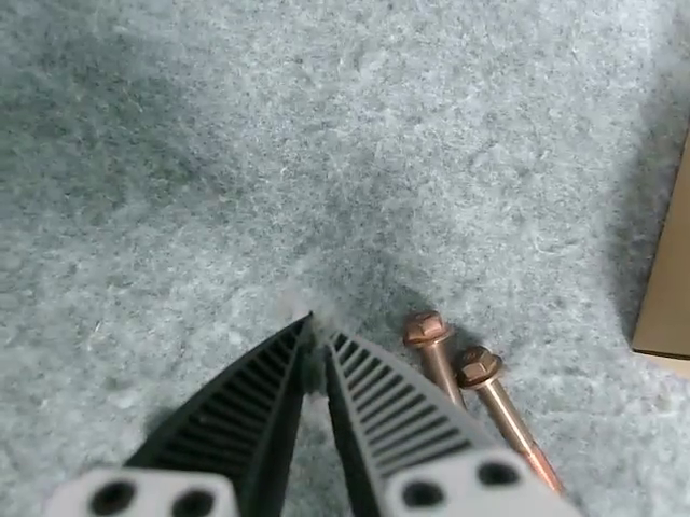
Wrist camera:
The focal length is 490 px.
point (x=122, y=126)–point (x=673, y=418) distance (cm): 27
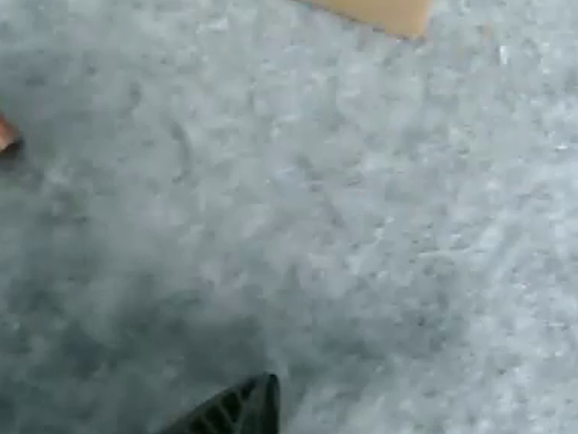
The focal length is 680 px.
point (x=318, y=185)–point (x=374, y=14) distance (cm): 6
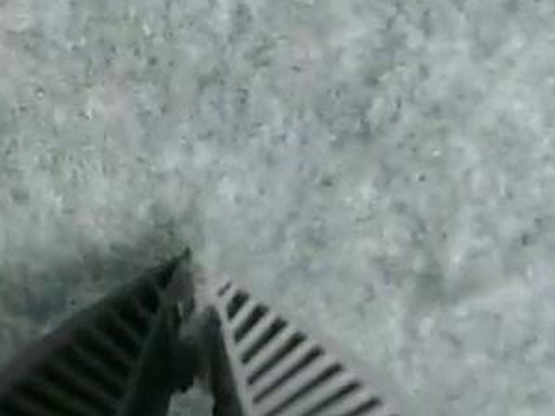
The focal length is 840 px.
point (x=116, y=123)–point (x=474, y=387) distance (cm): 7
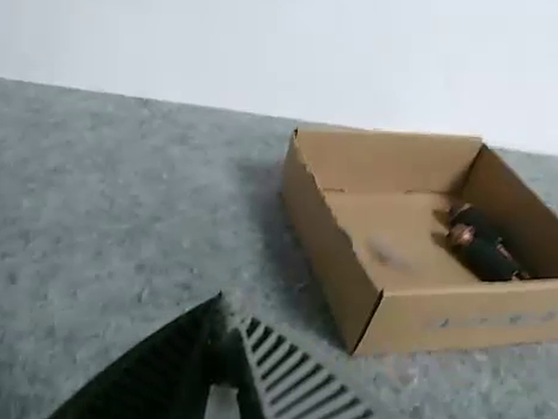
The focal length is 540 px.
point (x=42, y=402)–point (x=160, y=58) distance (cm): 30
